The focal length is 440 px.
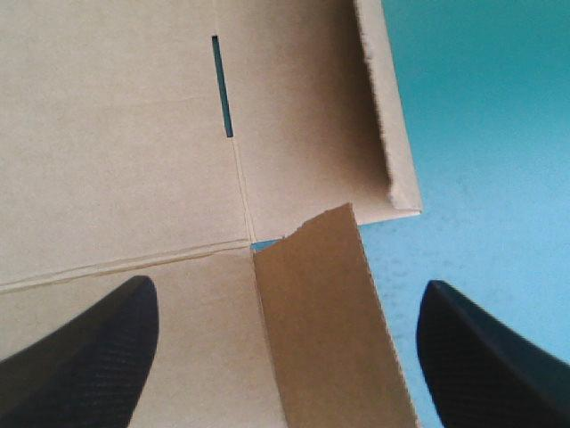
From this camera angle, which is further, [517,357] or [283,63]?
[283,63]

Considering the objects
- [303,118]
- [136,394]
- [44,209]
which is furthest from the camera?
[303,118]

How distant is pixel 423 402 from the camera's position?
0.24 m

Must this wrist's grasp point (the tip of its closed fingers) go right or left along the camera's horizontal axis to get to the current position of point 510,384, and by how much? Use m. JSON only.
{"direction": "right", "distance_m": 0.038}

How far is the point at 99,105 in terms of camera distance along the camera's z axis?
0.23m

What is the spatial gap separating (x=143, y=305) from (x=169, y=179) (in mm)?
128

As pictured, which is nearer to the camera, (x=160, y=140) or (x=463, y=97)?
(x=160, y=140)

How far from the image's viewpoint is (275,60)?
10.08 inches

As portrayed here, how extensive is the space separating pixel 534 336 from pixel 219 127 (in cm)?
22.2

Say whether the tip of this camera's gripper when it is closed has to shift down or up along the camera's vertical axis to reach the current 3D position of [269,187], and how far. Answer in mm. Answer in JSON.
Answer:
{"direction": "up", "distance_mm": 35}

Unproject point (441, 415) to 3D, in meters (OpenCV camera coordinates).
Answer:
(0.038, 0.054, 0.107)

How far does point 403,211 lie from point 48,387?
0.712ft

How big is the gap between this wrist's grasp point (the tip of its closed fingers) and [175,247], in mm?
119

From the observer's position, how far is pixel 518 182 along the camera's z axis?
0.28 meters

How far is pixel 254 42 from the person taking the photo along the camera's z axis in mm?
255

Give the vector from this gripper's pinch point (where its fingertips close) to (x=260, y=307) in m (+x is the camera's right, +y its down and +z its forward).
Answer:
(-0.014, 0.028, 0.110)

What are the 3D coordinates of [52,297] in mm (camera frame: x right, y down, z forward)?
(-110, 49, 211)

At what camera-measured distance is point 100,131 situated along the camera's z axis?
0.746ft

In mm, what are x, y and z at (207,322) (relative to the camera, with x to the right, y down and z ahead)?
(-39, 66, 226)

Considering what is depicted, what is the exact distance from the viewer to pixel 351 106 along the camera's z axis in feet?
0.86

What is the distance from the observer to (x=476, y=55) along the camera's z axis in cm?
28.7

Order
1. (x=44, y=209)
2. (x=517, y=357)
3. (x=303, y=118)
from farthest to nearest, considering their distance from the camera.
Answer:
1. (x=303, y=118)
2. (x=44, y=209)
3. (x=517, y=357)

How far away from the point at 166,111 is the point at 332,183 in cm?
10.0

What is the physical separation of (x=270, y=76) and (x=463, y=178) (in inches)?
5.22

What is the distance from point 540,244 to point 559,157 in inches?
2.37

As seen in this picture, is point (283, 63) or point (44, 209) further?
point (283, 63)

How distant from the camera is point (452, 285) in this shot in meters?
0.26
